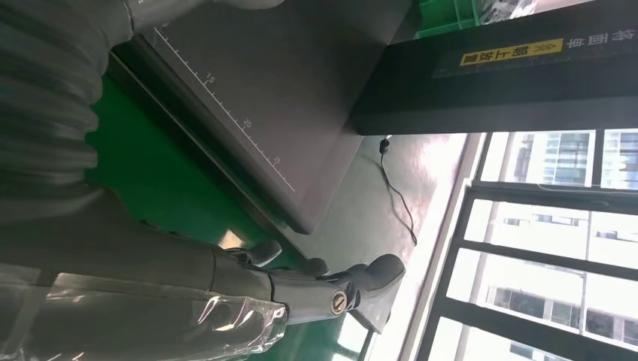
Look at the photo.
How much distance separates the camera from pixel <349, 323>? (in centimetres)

56.0 centimetres

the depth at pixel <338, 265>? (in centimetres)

42.3 centimetres

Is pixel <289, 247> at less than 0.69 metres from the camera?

yes

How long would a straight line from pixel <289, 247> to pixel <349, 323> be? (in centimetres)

27.6 centimetres

